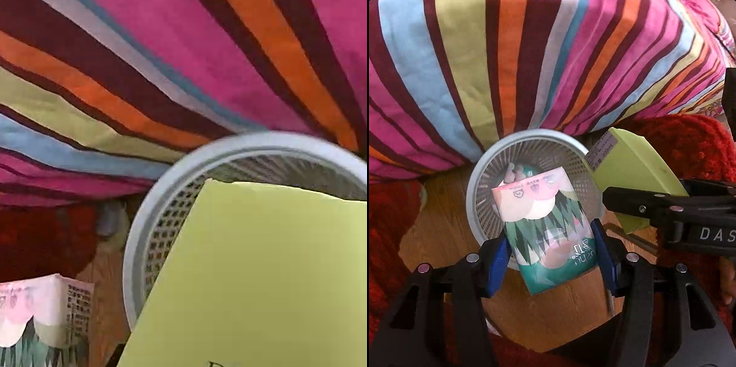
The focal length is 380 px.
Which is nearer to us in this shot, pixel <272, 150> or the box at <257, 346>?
The closer one is the box at <257, 346>.

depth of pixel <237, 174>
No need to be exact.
316 millimeters.

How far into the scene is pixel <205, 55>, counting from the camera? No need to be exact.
Roughly 165 millimeters.

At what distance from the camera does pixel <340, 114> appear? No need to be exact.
224 millimeters or so.

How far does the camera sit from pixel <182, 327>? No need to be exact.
It's 81 millimeters away.

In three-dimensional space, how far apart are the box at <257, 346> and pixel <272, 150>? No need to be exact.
Looks like 205 millimeters.

